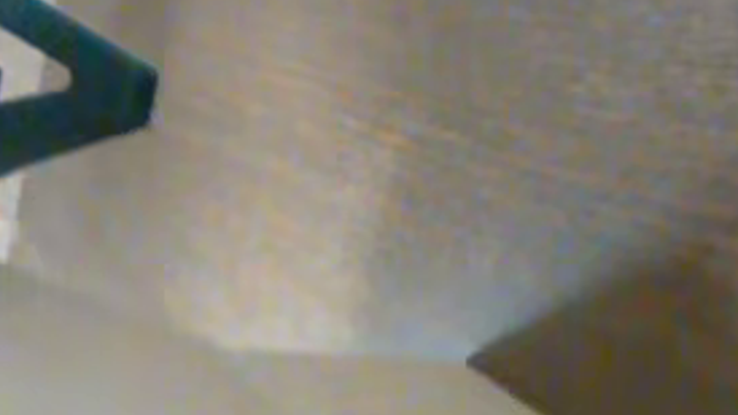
distance from camera to the spot at (572, 138) (centimeters) ... 29.5
distance from camera to the spot at (316, 286) (centimeters) ... 42.5
distance from camera to the spot at (464, 138) (centimeters) ... 34.4
distance from camera to the spot at (57, 249) (centimeters) ... 77.8
distance from camera to the spot at (313, 130) (centimeters) ... 44.4
